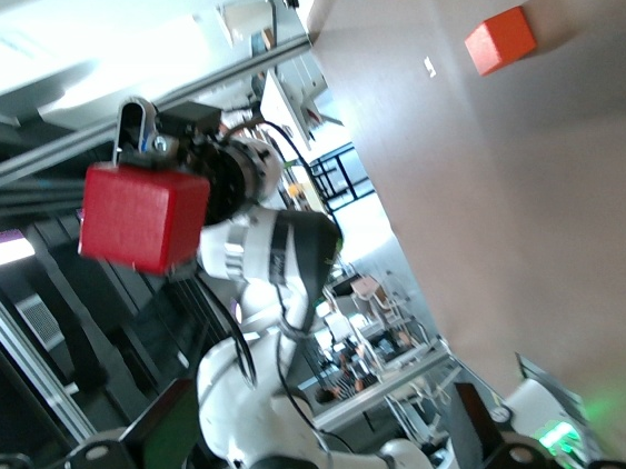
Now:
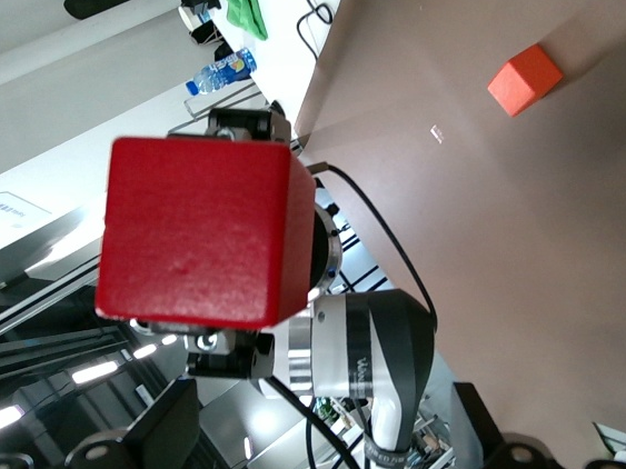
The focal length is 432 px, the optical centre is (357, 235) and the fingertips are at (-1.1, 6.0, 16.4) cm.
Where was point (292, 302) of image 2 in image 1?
[181, 254]
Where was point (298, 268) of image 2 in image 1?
[185, 237]
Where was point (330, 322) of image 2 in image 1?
[262, 228]
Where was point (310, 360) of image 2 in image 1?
[242, 254]
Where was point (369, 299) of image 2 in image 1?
[294, 217]
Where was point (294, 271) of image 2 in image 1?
[181, 241]
